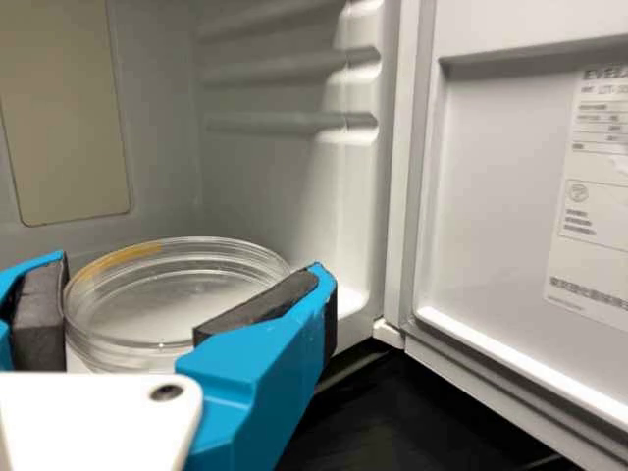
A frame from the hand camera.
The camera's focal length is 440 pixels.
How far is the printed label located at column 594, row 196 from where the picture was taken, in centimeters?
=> 20
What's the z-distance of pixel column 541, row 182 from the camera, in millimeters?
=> 227
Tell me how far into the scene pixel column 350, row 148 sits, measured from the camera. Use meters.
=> 0.34
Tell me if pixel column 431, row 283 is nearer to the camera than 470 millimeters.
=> Yes
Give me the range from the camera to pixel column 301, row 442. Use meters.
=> 0.31
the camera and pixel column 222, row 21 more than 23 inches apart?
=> No
